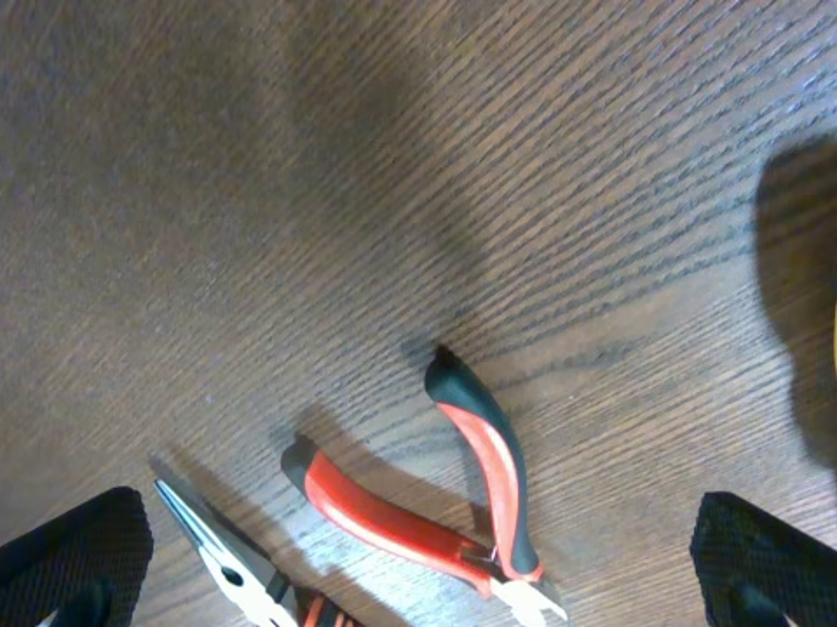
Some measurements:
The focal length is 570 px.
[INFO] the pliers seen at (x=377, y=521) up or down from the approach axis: down
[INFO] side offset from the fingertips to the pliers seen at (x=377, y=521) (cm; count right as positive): -1.4
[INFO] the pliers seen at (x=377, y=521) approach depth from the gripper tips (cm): 6.8
